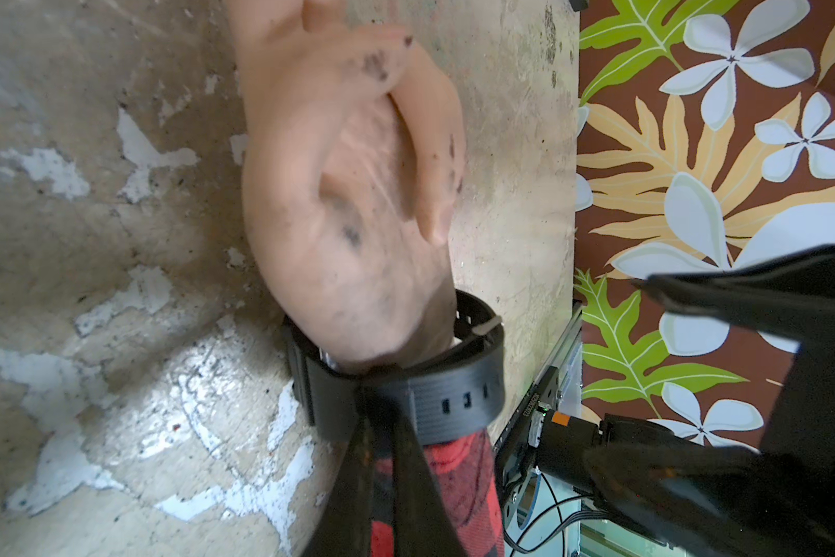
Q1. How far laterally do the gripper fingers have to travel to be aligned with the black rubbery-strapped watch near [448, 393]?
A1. right by 17 mm

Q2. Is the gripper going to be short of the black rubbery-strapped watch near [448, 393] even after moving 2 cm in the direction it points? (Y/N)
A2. N

